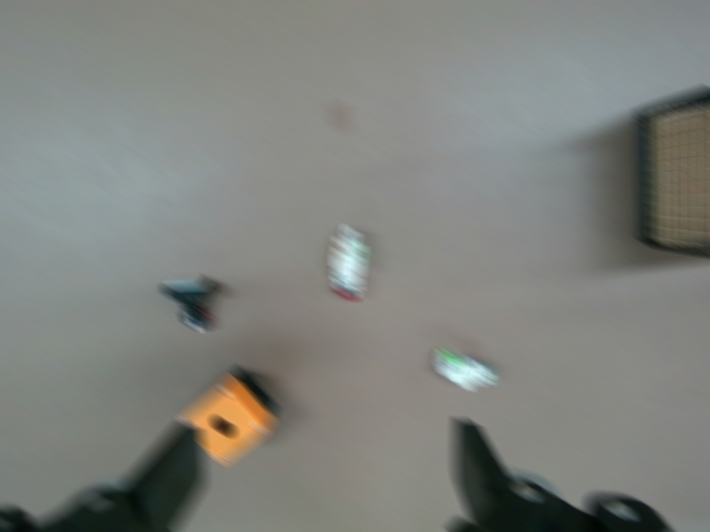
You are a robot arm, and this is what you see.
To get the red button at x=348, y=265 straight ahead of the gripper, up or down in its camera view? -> up
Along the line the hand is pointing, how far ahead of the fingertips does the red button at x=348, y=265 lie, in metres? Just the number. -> 0.343
